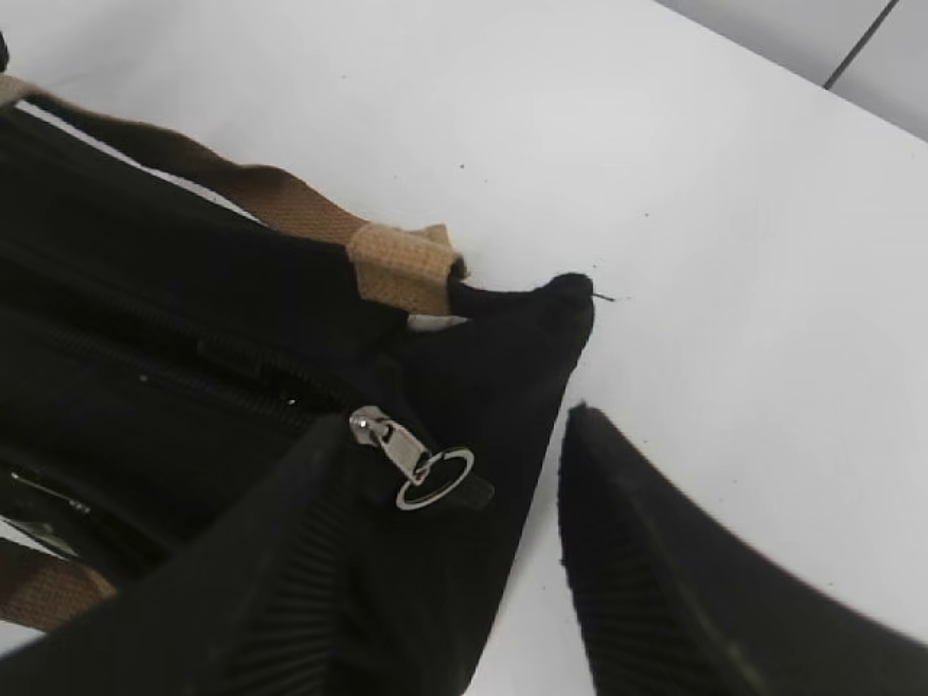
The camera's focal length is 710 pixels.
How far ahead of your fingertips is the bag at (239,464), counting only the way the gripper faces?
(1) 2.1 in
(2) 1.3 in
(2) 1.3 in
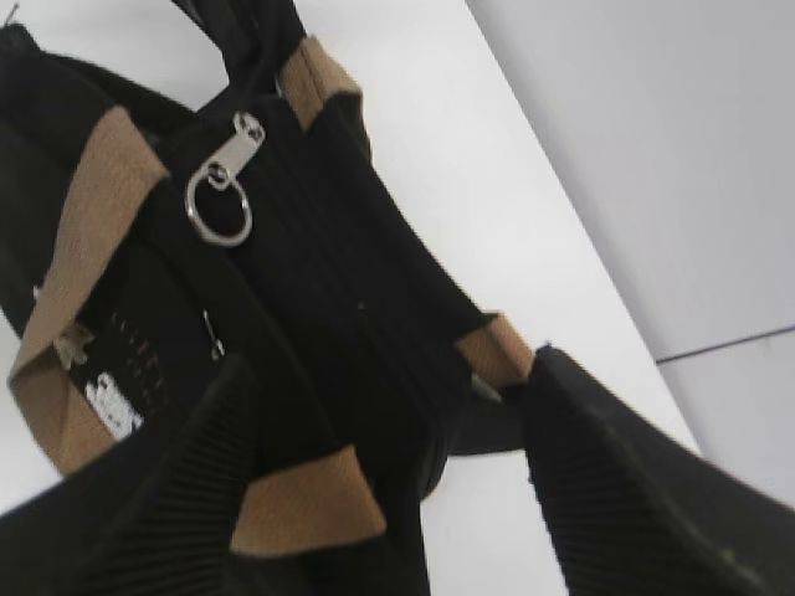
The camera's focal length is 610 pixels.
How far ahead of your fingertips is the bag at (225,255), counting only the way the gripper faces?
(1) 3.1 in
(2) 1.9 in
(1) 3.1 in
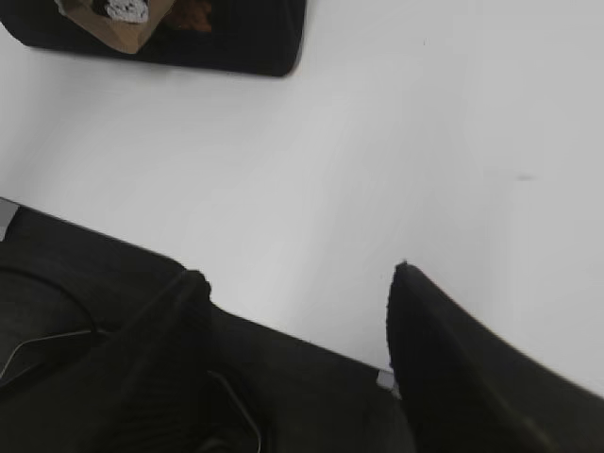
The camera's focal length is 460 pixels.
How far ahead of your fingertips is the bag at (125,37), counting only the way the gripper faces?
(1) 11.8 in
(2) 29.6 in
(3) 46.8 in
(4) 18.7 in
(1) 11.8 in
